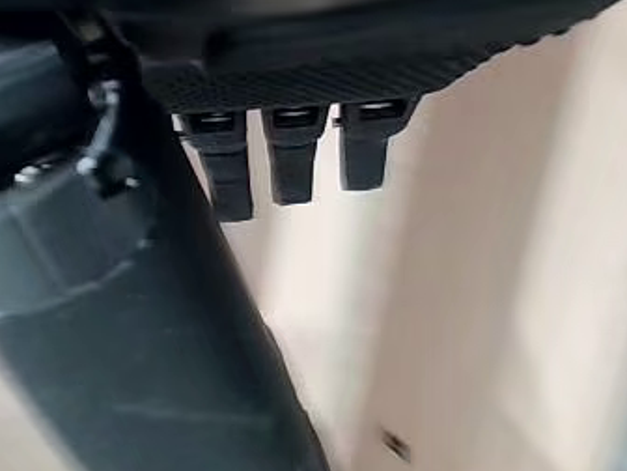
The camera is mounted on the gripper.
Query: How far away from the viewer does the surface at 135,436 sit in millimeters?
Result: 68 mm
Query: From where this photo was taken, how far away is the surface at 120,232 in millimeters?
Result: 58 mm
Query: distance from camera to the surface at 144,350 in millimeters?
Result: 63 mm
